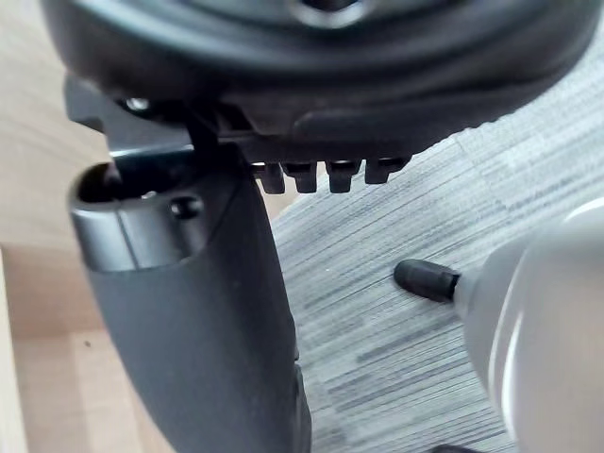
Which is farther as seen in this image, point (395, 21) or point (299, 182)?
point (299, 182)

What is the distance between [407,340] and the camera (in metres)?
0.553

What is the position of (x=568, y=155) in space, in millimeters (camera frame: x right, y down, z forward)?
(469, -138, 504)

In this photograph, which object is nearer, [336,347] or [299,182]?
[299,182]

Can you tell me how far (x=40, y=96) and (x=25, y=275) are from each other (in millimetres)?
263

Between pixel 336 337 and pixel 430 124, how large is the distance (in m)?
0.598

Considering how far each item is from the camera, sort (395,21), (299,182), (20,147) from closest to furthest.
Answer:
(395,21) → (299,182) → (20,147)

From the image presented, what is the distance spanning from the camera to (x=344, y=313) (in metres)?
0.600

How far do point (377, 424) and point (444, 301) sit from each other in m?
0.272

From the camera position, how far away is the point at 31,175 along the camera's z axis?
0.285 meters

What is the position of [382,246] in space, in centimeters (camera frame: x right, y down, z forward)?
(15.6, 3.2, 59.3)

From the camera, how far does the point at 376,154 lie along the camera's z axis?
0.082 metres

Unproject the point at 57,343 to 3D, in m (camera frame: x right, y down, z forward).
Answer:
(-0.389, 0.174, 0.434)

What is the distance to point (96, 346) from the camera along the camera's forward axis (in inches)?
19.44

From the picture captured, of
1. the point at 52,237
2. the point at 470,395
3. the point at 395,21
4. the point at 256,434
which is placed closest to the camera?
the point at 395,21

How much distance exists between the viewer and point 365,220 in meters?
0.615

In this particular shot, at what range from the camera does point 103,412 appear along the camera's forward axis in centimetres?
46.6

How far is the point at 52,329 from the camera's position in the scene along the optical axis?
0.429 metres

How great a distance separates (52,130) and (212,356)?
12.83 inches

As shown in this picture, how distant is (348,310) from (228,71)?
59.7 cm

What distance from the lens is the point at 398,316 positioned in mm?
563

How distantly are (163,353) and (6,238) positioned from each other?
0.427 metres

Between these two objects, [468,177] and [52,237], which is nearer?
[52,237]
